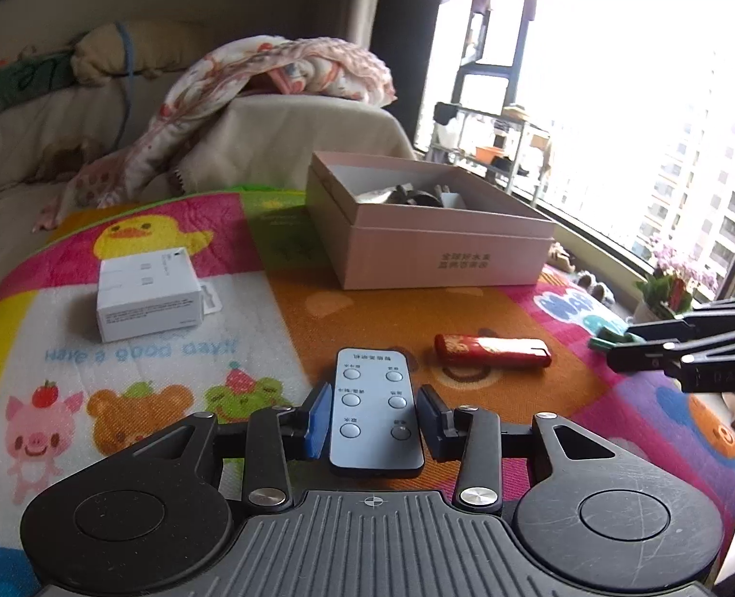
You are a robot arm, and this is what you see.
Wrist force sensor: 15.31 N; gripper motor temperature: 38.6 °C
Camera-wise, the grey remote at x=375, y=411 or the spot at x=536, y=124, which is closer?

The grey remote at x=375, y=411

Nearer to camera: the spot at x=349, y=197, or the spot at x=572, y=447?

The spot at x=572, y=447

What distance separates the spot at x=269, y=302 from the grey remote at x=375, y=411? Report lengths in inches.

~5.0 inches

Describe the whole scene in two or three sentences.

A black gripper reaches over a colourful surface printed with cartoon animals, where several small items and an open box are laid out. Behind it is a pale sofa with a patterned blanket draped over it. A bright window on the right looks out on a tall building, and another black gripper pokes in from the right edge.

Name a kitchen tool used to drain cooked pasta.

a colander

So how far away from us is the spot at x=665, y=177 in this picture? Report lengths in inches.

~61.7 inches

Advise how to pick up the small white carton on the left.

Grip its sides gently to avoid crushing it.

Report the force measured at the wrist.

15.31 N

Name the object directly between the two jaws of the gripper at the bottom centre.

a remote control

